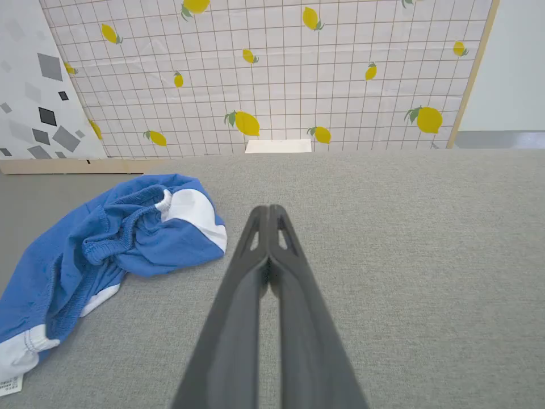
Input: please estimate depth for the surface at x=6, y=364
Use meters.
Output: About 0.192 m.
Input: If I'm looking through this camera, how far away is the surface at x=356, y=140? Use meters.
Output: About 0.936 m.
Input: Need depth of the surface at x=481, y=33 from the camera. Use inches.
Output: About 28.3 in.
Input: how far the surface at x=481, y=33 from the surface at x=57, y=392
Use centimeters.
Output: About 107.1 cm.
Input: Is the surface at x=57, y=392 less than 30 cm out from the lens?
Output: Yep.
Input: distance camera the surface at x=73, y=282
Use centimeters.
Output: About 22.8 cm.
